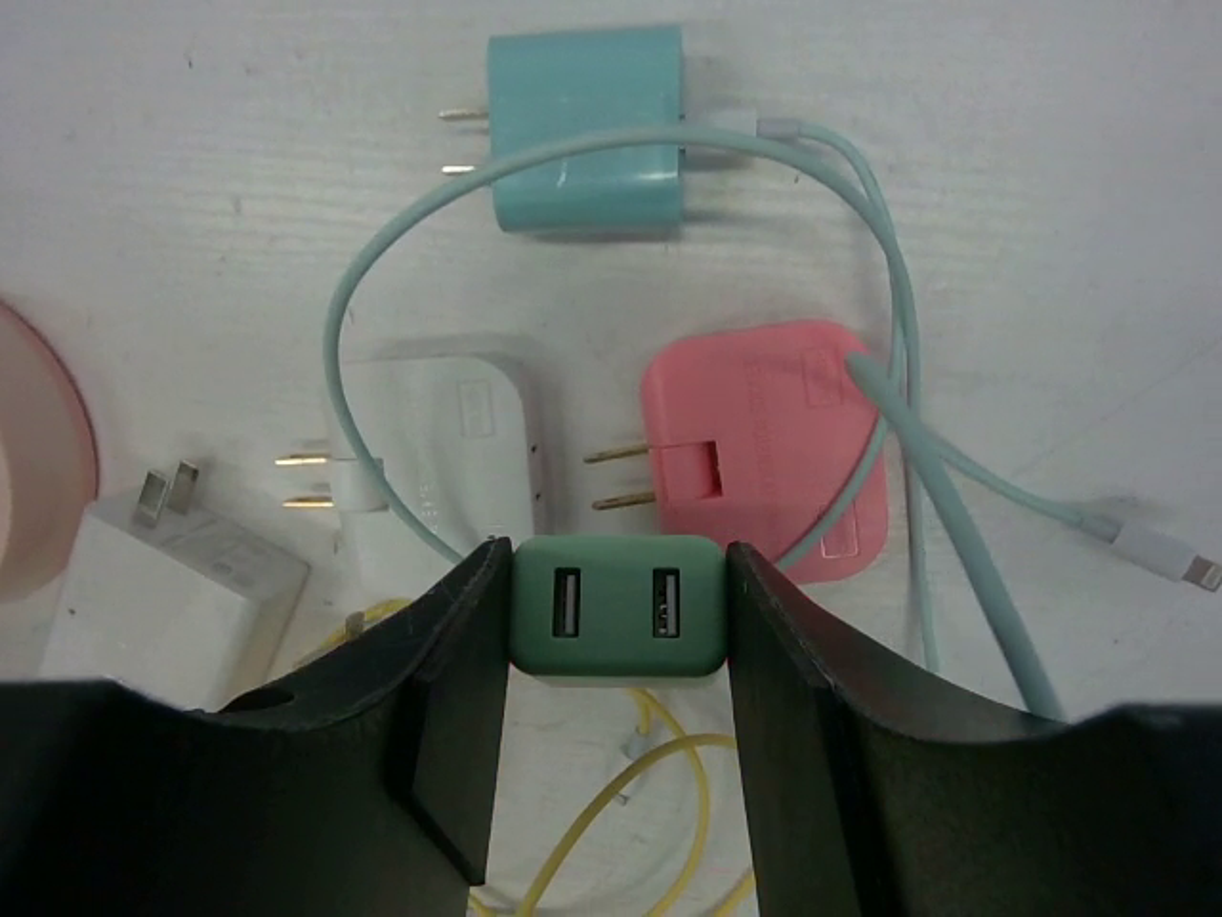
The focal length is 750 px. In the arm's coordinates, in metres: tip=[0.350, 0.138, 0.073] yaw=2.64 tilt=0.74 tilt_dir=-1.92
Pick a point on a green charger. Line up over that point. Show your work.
Green charger: pixel (608, 606)
Going straight down, the gripper lands at: (619, 560)
Offset right in the image ≈ 0.001 m
Offset up in the image ≈ -0.003 m
Image right, in the arm's axes = (cos(yaw), sin(yaw)) = (cos(2.64), sin(2.64)) = (-0.877, 0.481)
Image up, in the arm's axes = (-sin(yaw), cos(yaw)) = (-0.481, -0.877)
Move = offset right * image right + offset up * image up = 0.001 * (-0.877, 0.481) + (-0.003) * (-0.481, -0.877) = (0.001, 0.003) m
Target = tip + move = (0.350, 0.138) + (0.001, 0.003) = (0.351, 0.141) m
Length of the move = sqrt(0.001^2 + 0.003^2) = 0.003 m
Lined up before moving (within 0.02 m)? 0.003 < 0.02, so yes
